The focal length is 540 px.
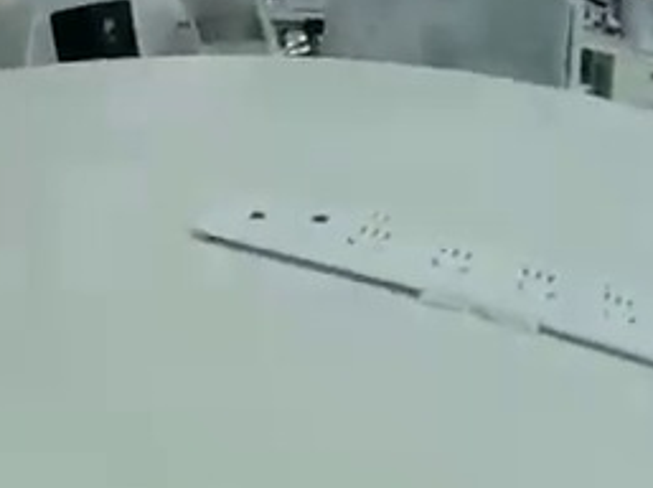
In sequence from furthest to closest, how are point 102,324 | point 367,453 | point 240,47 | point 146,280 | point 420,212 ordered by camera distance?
point 240,47
point 420,212
point 146,280
point 102,324
point 367,453

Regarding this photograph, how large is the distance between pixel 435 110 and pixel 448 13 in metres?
0.386

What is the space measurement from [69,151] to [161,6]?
8.461 feet

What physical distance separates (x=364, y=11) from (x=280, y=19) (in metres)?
1.562

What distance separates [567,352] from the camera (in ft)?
0.662

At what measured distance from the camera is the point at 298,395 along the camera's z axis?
0.176 metres

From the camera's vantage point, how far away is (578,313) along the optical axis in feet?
0.727

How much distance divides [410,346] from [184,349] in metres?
0.087

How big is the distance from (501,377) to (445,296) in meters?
0.052

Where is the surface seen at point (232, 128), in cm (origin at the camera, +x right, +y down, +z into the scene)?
(-8.1, -10.5, 47.2)

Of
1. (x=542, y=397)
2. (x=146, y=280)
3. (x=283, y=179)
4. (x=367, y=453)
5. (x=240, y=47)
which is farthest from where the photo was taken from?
(x=240, y=47)

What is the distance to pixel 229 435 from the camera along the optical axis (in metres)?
0.157

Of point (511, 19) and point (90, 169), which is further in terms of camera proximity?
point (511, 19)

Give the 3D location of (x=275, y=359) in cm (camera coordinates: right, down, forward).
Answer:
(-1.8, 4.2, 19.2)

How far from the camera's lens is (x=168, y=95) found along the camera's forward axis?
2.041 feet

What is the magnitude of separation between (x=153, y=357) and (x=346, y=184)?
0.626 ft

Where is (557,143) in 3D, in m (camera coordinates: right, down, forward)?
(0.222, -0.093, 0.465)

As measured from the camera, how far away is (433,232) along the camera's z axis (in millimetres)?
285

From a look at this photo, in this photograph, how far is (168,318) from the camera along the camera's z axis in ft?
0.691

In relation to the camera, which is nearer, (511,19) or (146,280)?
(146,280)

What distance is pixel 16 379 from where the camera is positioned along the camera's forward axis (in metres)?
0.170

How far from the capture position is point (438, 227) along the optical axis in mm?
292

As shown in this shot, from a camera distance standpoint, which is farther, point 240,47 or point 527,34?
point 240,47
